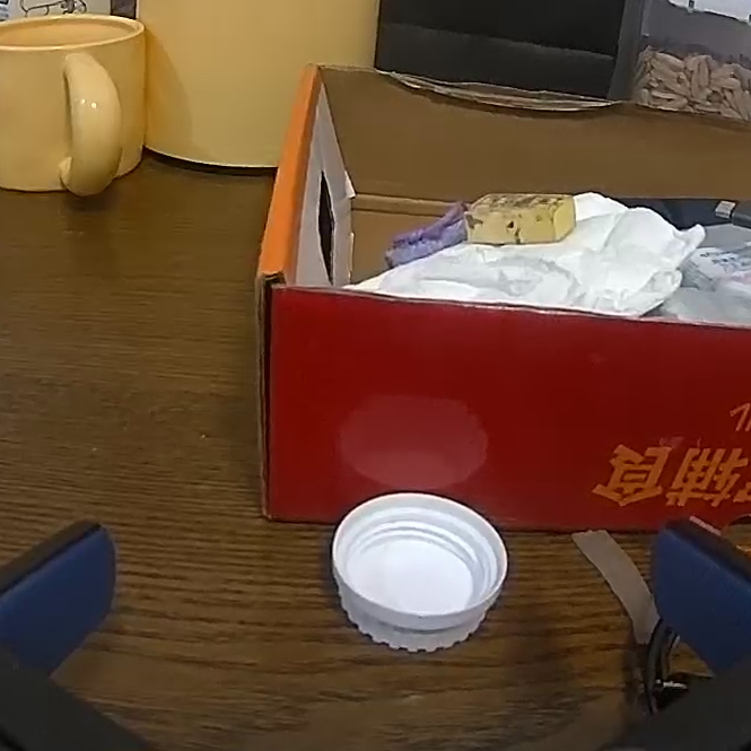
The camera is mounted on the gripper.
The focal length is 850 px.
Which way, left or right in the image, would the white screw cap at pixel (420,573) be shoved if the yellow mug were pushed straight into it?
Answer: right
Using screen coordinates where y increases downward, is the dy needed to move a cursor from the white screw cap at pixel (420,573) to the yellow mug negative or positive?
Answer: negative
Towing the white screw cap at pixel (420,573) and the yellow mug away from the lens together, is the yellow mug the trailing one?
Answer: no
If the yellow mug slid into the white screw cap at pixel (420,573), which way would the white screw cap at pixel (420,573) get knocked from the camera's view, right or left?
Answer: right
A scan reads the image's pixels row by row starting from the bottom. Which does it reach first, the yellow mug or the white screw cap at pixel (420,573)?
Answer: the white screw cap
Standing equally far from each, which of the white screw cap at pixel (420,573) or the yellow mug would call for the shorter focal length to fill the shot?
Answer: the yellow mug
